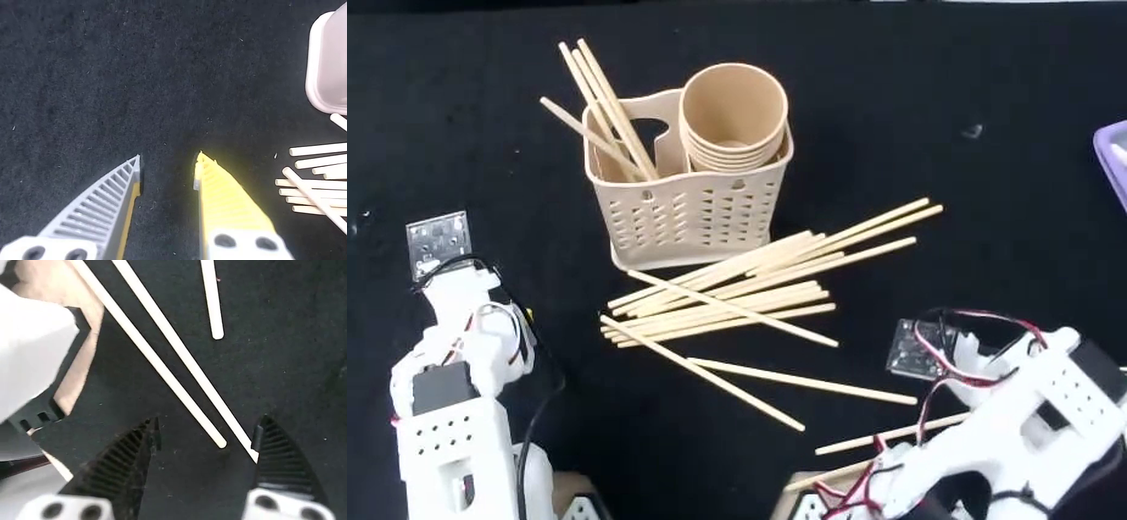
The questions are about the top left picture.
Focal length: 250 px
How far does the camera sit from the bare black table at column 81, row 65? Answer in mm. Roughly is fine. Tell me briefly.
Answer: 175 mm, roughly.
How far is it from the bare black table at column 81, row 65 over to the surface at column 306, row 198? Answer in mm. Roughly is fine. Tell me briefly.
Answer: Around 178 mm.
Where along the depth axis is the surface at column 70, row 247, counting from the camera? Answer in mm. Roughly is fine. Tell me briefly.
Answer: 66 mm from the camera.
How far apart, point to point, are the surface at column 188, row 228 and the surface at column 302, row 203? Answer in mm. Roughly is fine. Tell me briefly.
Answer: They're about 77 mm apart.
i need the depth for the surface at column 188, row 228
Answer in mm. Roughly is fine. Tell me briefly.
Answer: The surface at column 188, row 228 sits about 163 mm away.
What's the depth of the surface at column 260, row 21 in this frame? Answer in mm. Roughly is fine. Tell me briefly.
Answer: It's 178 mm away.
